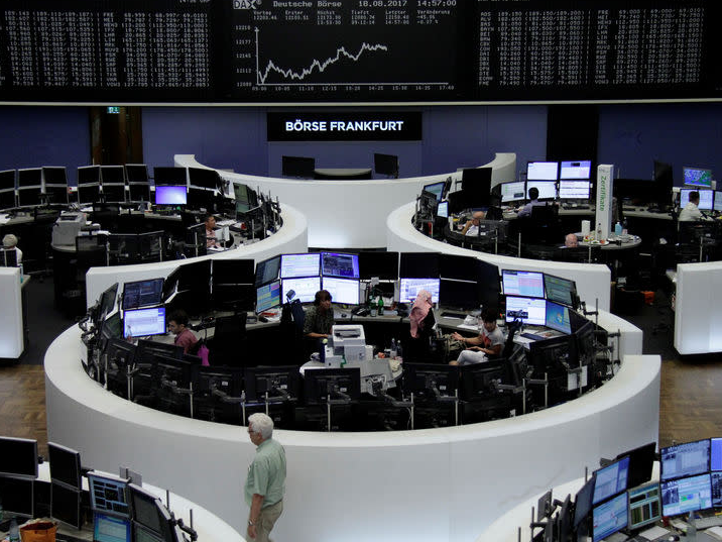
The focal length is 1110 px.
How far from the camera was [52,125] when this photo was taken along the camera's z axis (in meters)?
18.5

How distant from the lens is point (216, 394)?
7.81 m

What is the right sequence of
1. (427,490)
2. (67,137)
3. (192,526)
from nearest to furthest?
(192,526)
(427,490)
(67,137)

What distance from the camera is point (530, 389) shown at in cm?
819

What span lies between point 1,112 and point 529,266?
10547 mm

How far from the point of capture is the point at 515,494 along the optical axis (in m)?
7.56

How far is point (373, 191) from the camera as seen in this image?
1620 centimetres

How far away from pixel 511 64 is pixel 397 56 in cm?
164

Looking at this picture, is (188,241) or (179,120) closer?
(188,241)

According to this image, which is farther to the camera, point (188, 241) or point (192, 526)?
point (188, 241)

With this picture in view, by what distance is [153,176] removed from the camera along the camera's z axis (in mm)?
17487

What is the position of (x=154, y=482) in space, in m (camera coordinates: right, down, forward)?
(-1.42, 1.46, 7.65)

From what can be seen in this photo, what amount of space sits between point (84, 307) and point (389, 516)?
6.96 meters

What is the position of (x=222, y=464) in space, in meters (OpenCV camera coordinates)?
(-0.93, 1.30, 7.44)

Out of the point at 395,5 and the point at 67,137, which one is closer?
the point at 395,5

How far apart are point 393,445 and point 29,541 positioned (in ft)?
7.69

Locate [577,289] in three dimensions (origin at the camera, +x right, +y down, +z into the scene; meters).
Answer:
(2.22, 0.19, 11.31)

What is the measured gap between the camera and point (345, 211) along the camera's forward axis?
1626 cm

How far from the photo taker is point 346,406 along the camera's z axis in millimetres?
7789

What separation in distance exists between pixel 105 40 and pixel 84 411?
9018 mm

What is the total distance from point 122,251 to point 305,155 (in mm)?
6663

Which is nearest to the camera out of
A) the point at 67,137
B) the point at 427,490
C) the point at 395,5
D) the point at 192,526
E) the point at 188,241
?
the point at 192,526

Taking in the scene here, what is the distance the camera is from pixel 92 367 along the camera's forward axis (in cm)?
886
